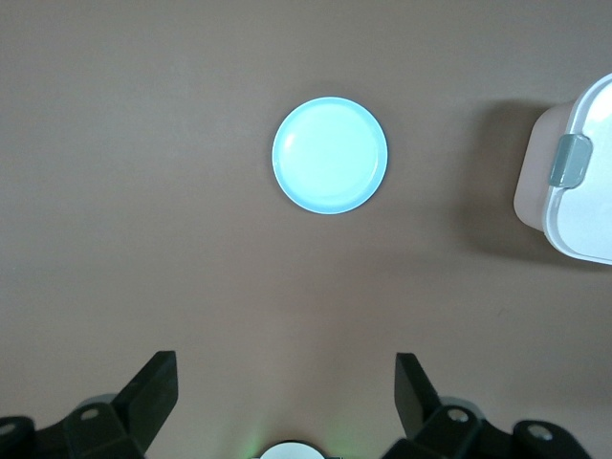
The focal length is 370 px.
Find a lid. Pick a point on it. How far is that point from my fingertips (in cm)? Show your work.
Where the fingertips would meet: pixel (285, 373), depth ≈ 16.4 cm
Lid: pixel (579, 203), depth ≈ 46.6 cm
Ahead = object depth - fingertip depth = 46.6 - 16.4 = 30.2 cm
Right of the fingertips ≈ 35.3 cm
Down from the fingertips ≈ -10.1 cm
Distance = sqrt(ahead^2 + right^2 + down^2) = sqrt(30.2^2 + 35.3^2 + (-10.1)^2) = 47.5 cm
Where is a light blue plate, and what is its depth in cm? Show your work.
Position in the image: (330, 143)
Edges: (329, 98), (329, 213)
Apparent size = 213 - 98 = 115 px
Actual size ≈ 18.5 cm
Depth = focal length * actual size / apparent size = 370 * 18.5 / 115 = 59.5 cm
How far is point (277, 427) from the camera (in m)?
0.72
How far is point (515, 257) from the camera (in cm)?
64.1
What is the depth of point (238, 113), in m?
0.61
